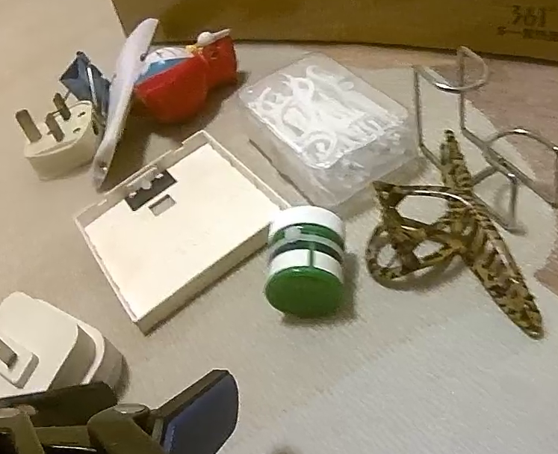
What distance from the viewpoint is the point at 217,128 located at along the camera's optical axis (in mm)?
321

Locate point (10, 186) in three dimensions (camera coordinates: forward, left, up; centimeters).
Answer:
(34.3, 18.2, 2.7)

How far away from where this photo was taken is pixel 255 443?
190mm

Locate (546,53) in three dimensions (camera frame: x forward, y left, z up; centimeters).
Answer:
(28.6, -15.1, 10.3)

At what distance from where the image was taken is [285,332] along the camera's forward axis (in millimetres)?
218

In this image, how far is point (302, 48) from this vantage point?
0.357 metres

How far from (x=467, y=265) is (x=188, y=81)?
0.187 meters

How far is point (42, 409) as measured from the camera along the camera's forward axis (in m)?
0.171

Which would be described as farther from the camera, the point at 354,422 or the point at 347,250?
the point at 347,250

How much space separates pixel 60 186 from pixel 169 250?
11.0 cm

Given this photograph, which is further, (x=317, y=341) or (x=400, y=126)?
(x=400, y=126)

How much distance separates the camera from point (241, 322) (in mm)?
227

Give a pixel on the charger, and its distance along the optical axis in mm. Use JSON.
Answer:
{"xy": [33, 352], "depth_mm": 203}

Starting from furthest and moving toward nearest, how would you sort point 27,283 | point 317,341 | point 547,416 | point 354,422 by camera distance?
point 27,283
point 317,341
point 354,422
point 547,416

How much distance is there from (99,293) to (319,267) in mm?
118

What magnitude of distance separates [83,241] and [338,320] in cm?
14.9

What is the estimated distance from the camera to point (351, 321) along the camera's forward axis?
0.213 m

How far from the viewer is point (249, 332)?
22.3cm
